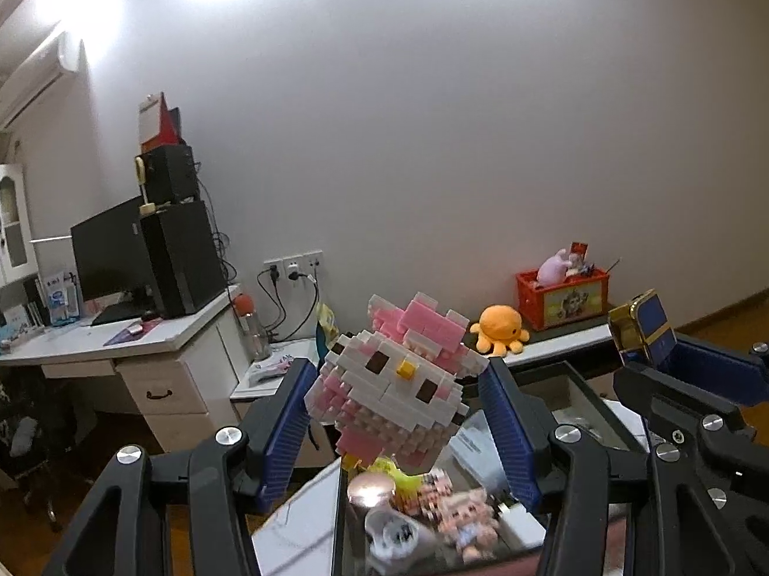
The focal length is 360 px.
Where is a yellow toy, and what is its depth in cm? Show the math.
Position in the image: (499, 329)
Endpoints: (477, 339), (521, 323)
Size in pixels = sqrt((521 - 477)^2 + (339 - 323)^2) = 47 px
Physical size: about 15.6 cm
Distance from the camera = focal length * physical size / size in pixels = 360 * 15.6 / 47 = 119.5 cm
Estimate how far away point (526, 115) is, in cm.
124.7
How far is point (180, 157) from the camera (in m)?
1.074
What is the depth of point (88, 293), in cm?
119.8
